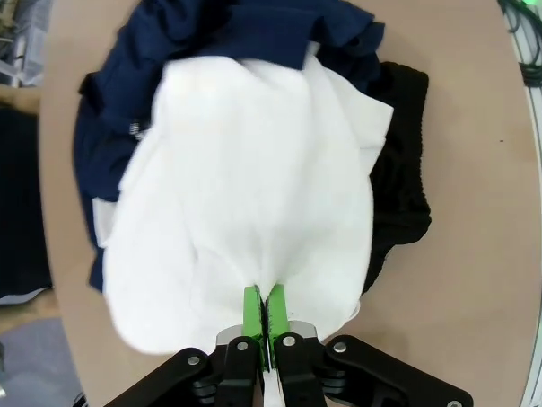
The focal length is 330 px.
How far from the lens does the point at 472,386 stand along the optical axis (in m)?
0.283

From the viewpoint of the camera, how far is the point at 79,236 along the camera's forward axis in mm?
339

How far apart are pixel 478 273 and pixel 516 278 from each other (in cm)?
5.4

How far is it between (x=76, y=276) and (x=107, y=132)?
0.217 meters

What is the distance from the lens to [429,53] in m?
0.281

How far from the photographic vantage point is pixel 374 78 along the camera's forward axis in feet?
0.776

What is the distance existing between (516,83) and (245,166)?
1.072 feet

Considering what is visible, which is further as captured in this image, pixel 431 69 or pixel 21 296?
pixel 21 296

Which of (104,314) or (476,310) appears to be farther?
(104,314)

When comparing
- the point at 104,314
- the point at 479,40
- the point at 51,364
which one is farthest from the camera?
the point at 51,364

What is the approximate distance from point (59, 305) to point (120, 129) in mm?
285

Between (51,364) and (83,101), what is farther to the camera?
(51,364)

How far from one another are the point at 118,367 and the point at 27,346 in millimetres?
1788

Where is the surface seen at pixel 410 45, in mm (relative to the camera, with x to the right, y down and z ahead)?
(142, -162, 283)

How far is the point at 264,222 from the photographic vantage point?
15.2 centimetres

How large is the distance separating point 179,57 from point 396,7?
0.241 meters

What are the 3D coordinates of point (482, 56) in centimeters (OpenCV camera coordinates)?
(22.8, -16.1, 27.2)

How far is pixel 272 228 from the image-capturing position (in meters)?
0.151

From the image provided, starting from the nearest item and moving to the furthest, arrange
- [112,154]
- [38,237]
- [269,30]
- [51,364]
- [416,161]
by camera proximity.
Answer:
[269,30] → [112,154] → [416,161] → [38,237] → [51,364]

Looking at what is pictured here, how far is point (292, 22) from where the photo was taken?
0.173 m

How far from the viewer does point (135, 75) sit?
0.638ft

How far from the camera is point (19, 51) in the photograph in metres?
1.349

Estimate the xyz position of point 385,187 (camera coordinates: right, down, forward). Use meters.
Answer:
(0.088, -0.013, 0.238)
